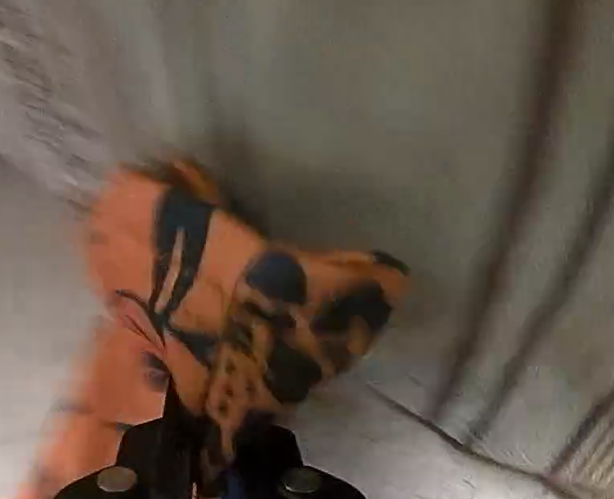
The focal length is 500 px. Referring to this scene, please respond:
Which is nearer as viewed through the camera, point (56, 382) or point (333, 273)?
point (333, 273)

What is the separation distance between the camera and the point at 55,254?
259mm

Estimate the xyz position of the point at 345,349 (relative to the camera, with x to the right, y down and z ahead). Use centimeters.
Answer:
(0.7, 1.8, 8.6)

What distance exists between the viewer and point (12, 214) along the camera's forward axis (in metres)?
0.29

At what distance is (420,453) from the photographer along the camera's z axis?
6.24 inches

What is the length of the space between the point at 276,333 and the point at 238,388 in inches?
0.49

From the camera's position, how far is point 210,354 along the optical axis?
3.43 inches

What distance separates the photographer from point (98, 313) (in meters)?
0.23

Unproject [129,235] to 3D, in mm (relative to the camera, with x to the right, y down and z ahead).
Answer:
(-35, -3, 95)

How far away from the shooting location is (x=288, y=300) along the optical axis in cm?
8.2

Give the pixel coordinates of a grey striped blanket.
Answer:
(435, 7)

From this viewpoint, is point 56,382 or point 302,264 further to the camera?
point 56,382

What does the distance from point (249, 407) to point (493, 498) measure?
0.362 ft

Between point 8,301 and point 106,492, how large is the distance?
0.776 ft

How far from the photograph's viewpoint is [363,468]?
0.16 meters

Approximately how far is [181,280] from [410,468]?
0.11 meters

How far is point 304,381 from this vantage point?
3.37 inches
